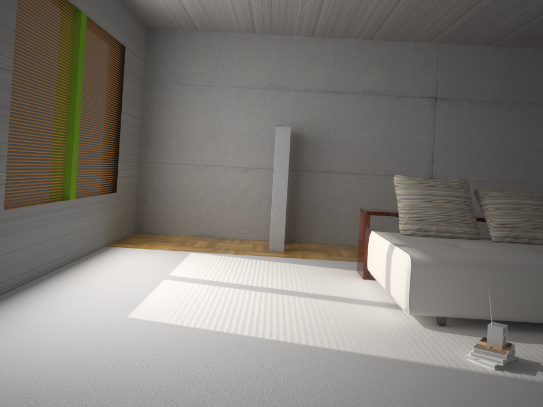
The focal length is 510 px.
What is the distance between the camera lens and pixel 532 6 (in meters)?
5.73

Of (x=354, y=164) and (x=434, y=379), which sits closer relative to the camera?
(x=434, y=379)

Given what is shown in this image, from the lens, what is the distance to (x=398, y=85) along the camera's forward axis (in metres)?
7.65

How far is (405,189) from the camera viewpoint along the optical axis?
208 inches

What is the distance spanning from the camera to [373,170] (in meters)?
7.74

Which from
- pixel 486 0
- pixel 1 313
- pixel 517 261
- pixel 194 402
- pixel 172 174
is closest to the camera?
pixel 194 402

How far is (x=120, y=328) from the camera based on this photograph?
11.2 feet

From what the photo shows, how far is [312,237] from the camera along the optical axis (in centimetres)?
782

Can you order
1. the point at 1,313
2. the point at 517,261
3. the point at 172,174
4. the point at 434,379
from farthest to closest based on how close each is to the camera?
the point at 172,174 → the point at 517,261 → the point at 1,313 → the point at 434,379

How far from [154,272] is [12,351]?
224cm

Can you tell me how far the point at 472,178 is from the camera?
7746 mm

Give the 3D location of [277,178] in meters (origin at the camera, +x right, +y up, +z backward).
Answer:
(0.08, 0.33, -6.81)

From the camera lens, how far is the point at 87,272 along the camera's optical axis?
4955mm

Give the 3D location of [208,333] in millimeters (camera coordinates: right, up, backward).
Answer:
(-418, -851, -3433)

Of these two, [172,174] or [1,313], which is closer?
[1,313]

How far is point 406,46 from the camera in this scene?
25.0 feet

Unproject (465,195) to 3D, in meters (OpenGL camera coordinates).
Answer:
(1.99, 0.08, -5.25)

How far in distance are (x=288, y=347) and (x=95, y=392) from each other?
122 centimetres

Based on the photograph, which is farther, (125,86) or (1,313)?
(125,86)

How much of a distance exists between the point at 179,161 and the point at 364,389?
18.4 ft

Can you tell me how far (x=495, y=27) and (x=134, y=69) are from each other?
495cm

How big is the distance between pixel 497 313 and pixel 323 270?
2.22 metres

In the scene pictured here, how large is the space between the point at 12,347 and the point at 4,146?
162 centimetres
